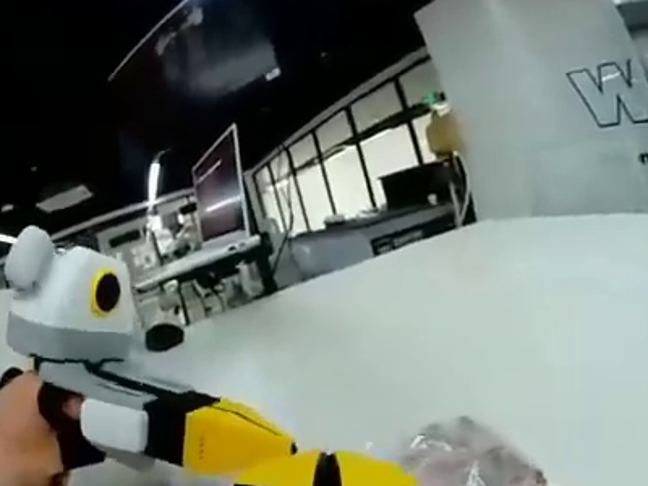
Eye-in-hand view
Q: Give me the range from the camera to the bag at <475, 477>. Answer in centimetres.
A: 13 centimetres, roughly.
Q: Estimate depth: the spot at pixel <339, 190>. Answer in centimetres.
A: Close to 491 centimetres.
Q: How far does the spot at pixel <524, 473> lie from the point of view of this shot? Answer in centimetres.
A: Approximately 12 centimetres.
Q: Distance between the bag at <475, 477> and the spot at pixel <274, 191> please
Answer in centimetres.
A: approx 581 centimetres
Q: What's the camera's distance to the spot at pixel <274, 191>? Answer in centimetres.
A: Around 578 centimetres.
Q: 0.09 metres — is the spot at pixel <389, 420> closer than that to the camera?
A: no
